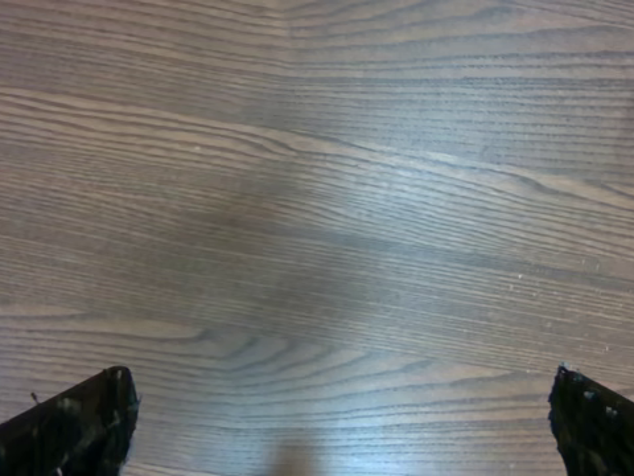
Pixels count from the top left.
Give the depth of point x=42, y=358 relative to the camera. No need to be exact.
35 centimeters

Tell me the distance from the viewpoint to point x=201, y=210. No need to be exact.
34 centimeters

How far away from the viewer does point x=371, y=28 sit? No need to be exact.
32 centimeters

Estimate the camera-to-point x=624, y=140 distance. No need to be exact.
32 centimeters

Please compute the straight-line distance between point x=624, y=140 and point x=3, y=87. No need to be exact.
48 centimeters

